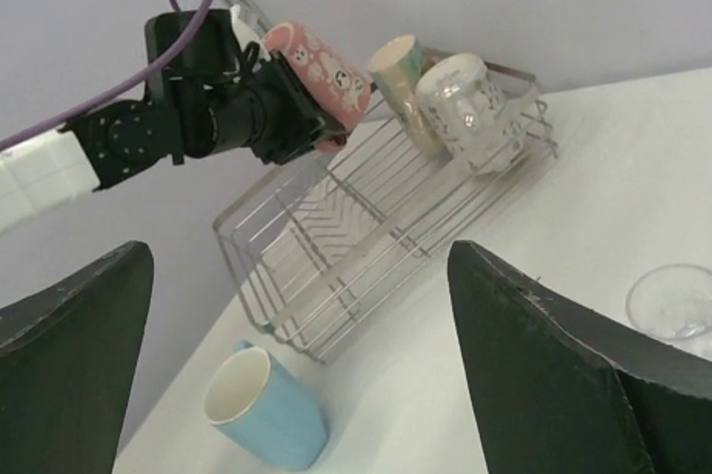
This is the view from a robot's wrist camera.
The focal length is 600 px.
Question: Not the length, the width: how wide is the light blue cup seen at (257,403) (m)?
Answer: Around 0.077 m, I'd say.

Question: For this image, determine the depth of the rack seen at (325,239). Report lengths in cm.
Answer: Maybe 87.9 cm.

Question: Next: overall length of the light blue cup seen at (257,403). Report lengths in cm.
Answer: I'd guess 12.6 cm.

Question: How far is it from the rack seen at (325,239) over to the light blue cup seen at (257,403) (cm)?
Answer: About 36.7 cm apart.

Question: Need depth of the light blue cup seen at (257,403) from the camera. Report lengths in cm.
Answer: About 53.5 cm.

